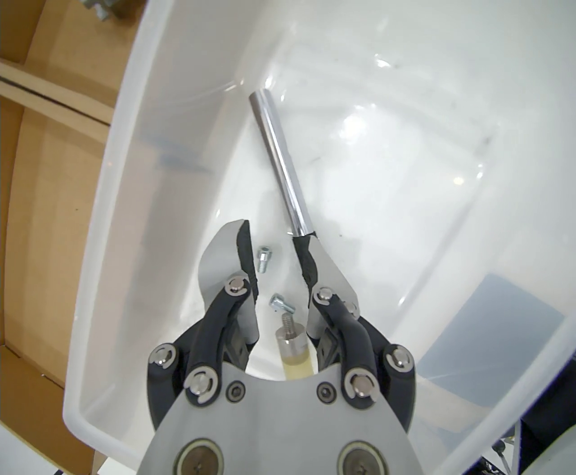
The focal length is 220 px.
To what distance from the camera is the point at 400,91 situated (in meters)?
0.141

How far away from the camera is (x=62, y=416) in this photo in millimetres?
206

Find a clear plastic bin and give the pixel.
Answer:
(148, 135)

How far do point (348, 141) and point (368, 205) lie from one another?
0.048 meters

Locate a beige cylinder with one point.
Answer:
(292, 341)

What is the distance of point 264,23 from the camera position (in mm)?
137

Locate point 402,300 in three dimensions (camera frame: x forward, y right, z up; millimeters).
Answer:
(172, 99, -46)

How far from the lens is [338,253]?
0.169m

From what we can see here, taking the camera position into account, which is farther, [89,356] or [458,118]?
[458,118]

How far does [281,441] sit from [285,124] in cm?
16.9

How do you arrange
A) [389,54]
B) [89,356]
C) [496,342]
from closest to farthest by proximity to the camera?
[89,356], [389,54], [496,342]

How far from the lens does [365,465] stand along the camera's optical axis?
0.044 metres

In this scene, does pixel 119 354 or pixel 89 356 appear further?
pixel 119 354

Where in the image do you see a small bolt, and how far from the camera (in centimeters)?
[262, 259], 17.1 centimeters

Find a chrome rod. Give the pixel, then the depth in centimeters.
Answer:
(279, 167), 15.1 centimeters

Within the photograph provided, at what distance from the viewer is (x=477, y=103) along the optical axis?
13.6cm

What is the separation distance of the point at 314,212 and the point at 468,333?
16.4 cm

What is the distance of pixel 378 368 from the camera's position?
0.071 meters

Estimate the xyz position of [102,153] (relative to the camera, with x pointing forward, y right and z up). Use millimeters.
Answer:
(174, -150, 75)

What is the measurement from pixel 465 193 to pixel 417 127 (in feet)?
0.193

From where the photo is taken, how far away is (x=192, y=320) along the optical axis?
0.196 m
